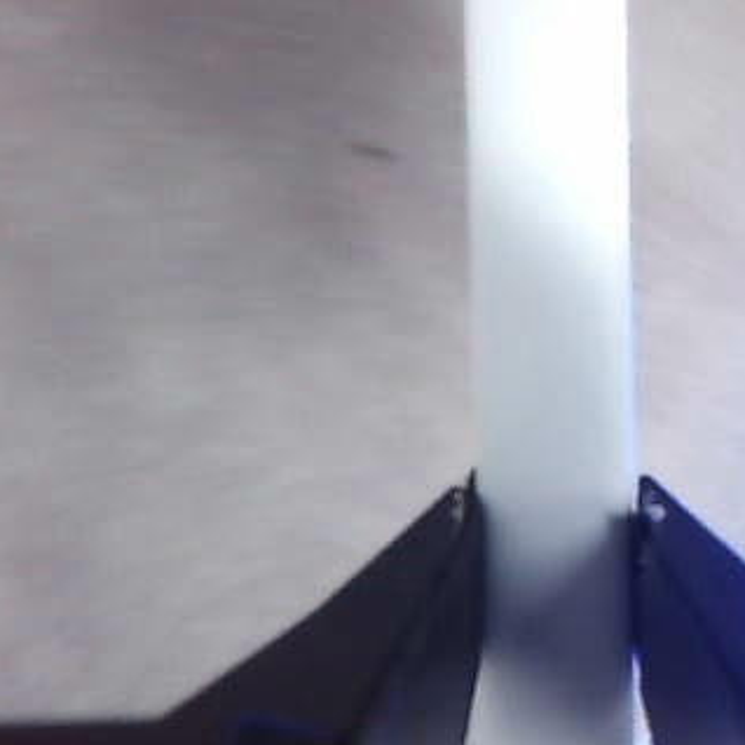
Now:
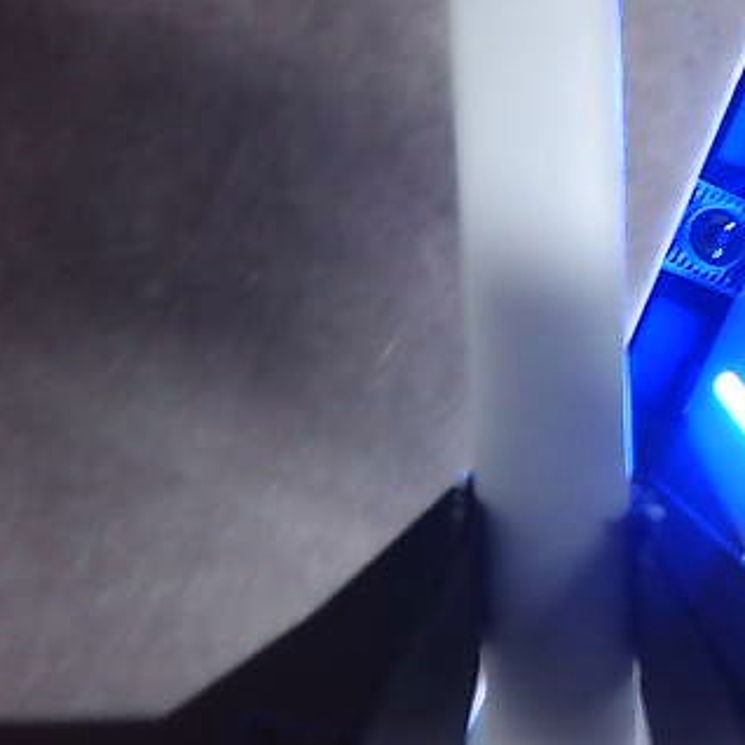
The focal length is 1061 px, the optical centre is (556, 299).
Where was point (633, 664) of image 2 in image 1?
moved
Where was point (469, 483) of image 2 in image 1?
on the gripper
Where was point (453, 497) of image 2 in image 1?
on the gripper
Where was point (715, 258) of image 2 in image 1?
out of view
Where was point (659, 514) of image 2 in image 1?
on the gripper
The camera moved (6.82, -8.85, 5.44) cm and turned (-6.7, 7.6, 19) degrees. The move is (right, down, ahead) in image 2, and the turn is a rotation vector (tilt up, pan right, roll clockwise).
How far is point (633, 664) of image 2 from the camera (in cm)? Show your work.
Match in image 1: it moved, so can't triangulate
Depth ≈ 11.7 cm
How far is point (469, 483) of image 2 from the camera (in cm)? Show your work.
Match in image 1: it moves with the camera, so can't triangulate
Depth ≈ 12.8 cm
